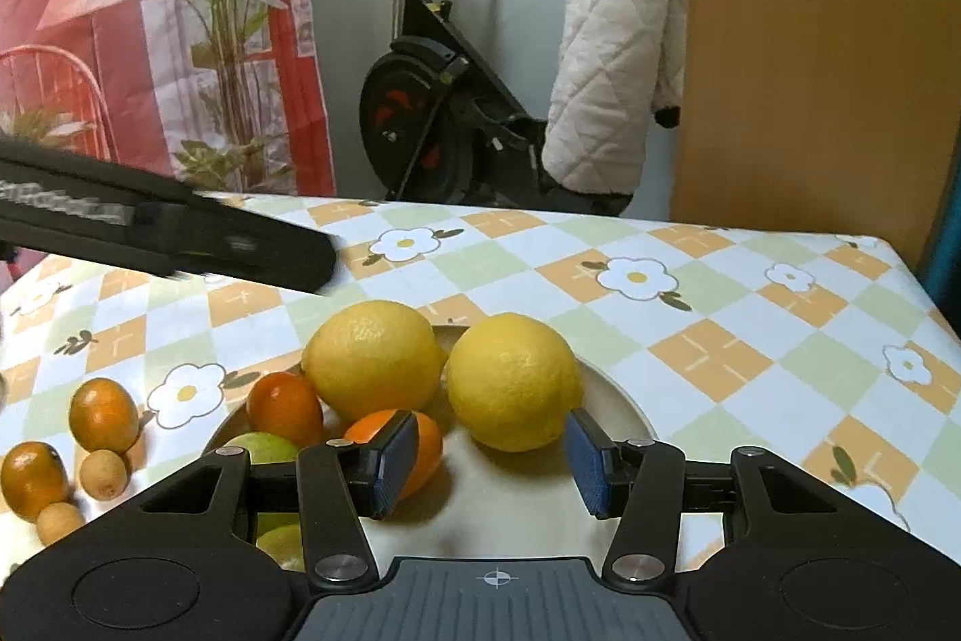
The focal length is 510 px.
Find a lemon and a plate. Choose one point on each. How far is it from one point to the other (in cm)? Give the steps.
Lemon: at (512, 370), depth ≈ 19.2 cm
Plate: at (486, 504), depth ≈ 19.4 cm
Offset in the image plane ≈ 5.7 cm
Depth offset = 19.4 - 19.2 = 0.2 cm
Distance = sqrt(offset in the image plane^2 + depth offset^2) = sqrt(5.7^2 + 0.2^2) = 5.7 cm
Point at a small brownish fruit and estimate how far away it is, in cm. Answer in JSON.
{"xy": [103, 474], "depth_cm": 18.1}
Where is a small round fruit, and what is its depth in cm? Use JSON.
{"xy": [103, 419], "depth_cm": 19.5}
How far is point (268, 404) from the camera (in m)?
0.20
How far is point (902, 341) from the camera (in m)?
0.26
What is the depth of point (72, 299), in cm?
34.7
